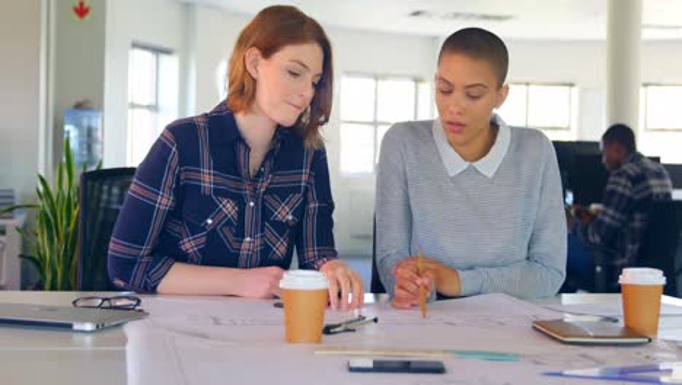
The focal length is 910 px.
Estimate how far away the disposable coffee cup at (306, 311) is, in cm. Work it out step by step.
Endpoints: (303, 269), (303, 343)
Physical span ≈ 10.7 cm
Span in the image = 343 - 269 = 74 px
Distance = focal length × physical span / span in the image = 910 × 10.7 / 74 = 131.6 cm
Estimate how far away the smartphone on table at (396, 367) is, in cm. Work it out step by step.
Endpoints: (346, 364), (445, 367)
Physical span ≈ 12.6 cm
Span in the image = √((445 - 346)² + (367 - 364)²) = 99 px
Distance = focal length × physical span / span in the image = 910 × 12.6 / 99 = 115.8 cm
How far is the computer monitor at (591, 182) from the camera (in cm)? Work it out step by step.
Endpoints: (587, 153), (587, 205)
Physical span ≈ 31.4 cm
Span in the image = 205 - 153 = 52 px
Distance = focal length × physical span / span in the image = 910 × 31.4 / 52 = 549.5 cm
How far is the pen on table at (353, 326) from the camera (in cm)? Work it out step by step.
Endpoints: (322, 332), (378, 317)
Physical span ≈ 9.4 cm
Span in the image = √((378 - 322)² + (332 - 317)²) = 58 px
Distance = focal length × physical span / span in the image = 910 × 9.4 / 58 = 147.5 cm
